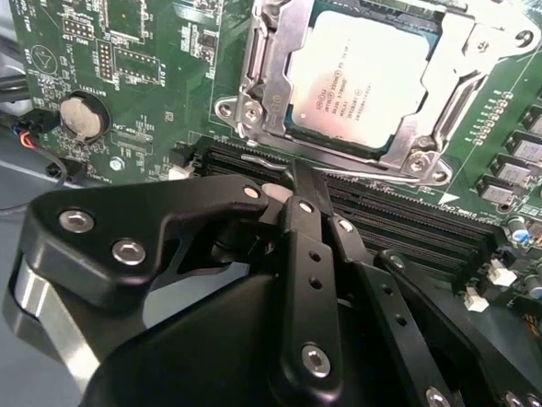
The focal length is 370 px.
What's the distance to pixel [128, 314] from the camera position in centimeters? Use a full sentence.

Relative to the camera, pixel [128, 314] sits at a depth of 7.1cm.

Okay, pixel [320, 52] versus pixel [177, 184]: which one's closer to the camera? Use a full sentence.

Comparing how far pixel [320, 52] and pixel [177, 184] are from the camera, the nearer is pixel [177, 184].

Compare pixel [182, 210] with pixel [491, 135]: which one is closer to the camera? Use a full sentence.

Out of pixel [182, 210] and pixel [491, 135], closest to the camera is pixel [182, 210].

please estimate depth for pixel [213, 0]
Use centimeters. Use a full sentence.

Pixel [213, 0] lies at roughly 13.1cm from the camera.

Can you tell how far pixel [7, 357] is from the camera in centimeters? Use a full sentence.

Pixel [7, 357] sits 12.9cm from the camera.

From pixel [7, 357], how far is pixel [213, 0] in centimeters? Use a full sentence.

The straight-line distance between pixel [7, 357] and pixel [213, 0] is 14.7cm.

